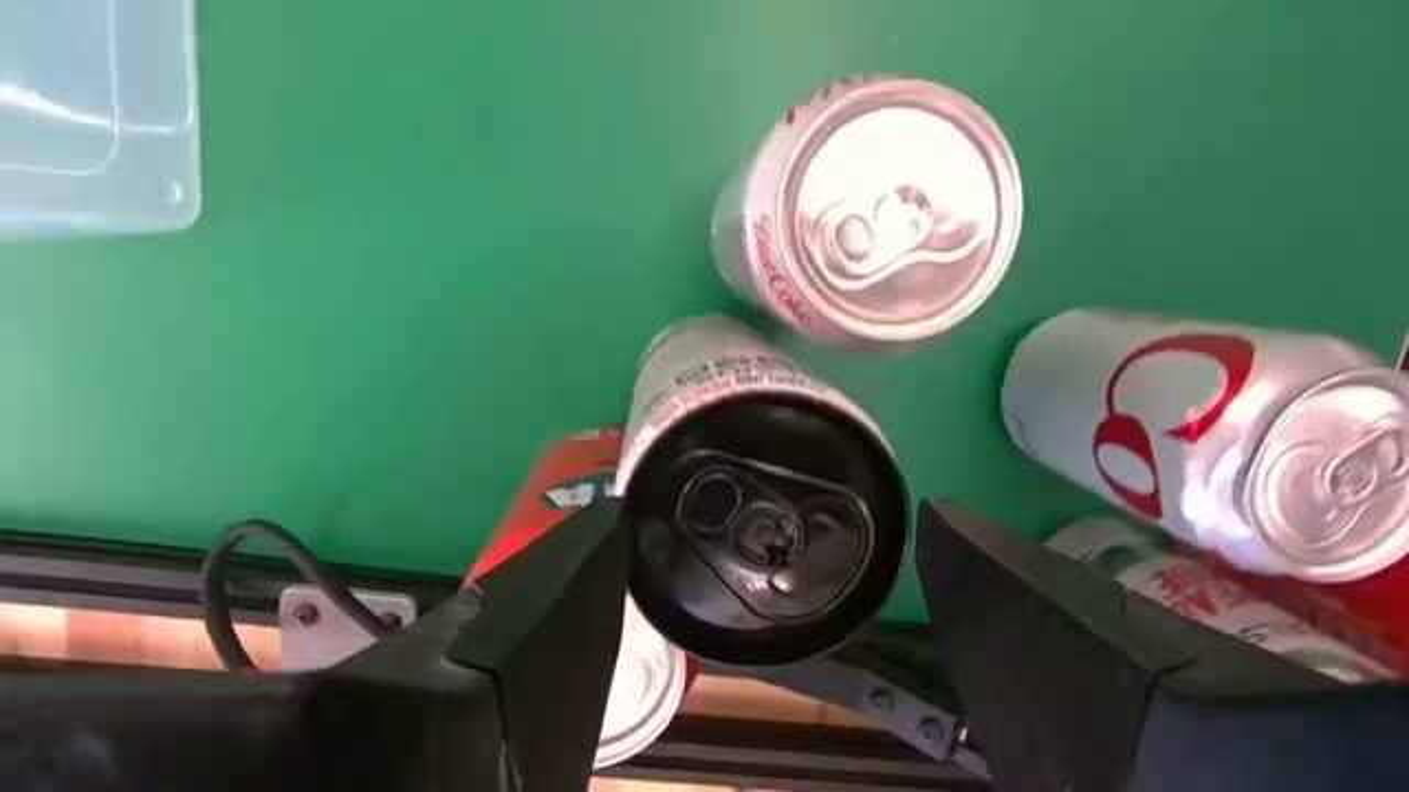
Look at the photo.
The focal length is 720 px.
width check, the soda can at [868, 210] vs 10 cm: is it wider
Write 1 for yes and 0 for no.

0

